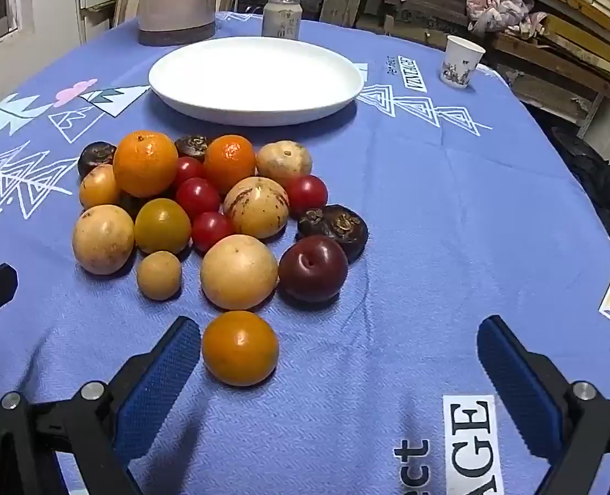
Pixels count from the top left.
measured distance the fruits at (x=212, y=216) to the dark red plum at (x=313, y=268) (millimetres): 75
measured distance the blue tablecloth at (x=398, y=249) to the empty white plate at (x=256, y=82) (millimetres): 290
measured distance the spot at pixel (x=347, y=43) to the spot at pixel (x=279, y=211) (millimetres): 523
